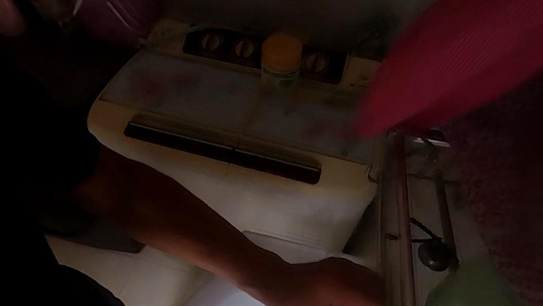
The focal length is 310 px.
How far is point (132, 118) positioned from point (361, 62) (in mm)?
660

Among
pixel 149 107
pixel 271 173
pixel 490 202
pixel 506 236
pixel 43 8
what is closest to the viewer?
pixel 506 236

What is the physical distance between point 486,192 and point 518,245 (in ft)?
0.22

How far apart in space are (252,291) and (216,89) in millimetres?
700

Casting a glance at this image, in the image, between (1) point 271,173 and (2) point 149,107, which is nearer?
(1) point 271,173

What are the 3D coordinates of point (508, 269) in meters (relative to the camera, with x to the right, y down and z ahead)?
(0.182, 0.089, 0.237)

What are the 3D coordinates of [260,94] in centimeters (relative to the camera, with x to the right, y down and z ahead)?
(-3.2, -16.9, 89.5)

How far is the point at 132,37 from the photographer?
0.98m

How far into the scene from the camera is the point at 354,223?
798mm

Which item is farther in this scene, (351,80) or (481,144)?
(351,80)

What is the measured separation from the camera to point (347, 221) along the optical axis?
79.3 cm

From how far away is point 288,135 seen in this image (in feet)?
2.89

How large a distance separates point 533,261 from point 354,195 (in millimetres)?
521

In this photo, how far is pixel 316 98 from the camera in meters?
0.89

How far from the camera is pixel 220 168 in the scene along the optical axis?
30.73 inches

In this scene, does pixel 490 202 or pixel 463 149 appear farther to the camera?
pixel 463 149

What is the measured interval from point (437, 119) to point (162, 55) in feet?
2.88

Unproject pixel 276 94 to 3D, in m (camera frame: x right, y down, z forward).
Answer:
(0.013, -0.166, 0.884)

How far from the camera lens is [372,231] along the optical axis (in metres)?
0.77

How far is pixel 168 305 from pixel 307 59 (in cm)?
133.6

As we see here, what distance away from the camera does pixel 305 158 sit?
0.77 metres

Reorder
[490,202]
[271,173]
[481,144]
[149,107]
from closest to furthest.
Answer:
[490,202] < [481,144] < [271,173] < [149,107]

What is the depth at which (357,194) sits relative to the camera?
29.47 inches
